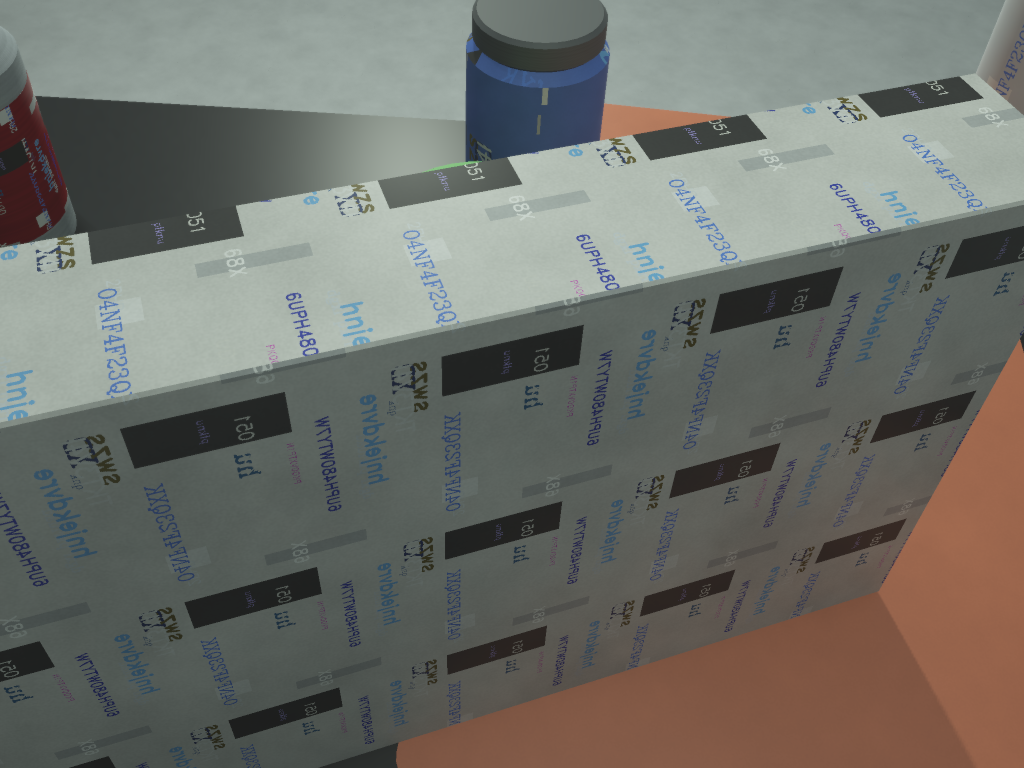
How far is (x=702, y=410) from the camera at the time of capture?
27.7 centimetres

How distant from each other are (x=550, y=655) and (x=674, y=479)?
0.295 ft

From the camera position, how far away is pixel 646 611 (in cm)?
35.3

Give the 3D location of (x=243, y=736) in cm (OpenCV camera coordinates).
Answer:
(-8.1, 10.7, 32.1)

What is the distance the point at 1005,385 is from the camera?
48.5 cm

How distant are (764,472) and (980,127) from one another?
0.111 m

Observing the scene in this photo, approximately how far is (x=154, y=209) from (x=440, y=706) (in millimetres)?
321

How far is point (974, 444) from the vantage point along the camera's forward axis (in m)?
0.461

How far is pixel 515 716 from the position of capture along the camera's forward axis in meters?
0.370

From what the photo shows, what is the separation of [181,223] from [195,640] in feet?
0.357

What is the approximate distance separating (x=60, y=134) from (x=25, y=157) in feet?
0.382

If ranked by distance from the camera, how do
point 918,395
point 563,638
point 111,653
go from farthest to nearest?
point 563,638
point 918,395
point 111,653

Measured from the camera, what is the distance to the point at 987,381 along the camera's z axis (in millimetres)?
318

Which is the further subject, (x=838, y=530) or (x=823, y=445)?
(x=838, y=530)

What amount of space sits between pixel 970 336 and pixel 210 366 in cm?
20.6

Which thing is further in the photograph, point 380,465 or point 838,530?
point 838,530

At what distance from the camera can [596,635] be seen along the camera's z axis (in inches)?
13.90

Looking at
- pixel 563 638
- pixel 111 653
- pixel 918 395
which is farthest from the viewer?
pixel 563 638

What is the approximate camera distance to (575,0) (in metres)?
0.502

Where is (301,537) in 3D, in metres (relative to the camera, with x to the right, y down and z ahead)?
(-0.051, 0.037, 0.258)

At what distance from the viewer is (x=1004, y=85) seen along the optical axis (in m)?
0.525

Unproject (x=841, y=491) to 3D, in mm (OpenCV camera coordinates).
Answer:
(105, 34, 337)

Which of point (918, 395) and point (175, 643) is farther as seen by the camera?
point (918, 395)
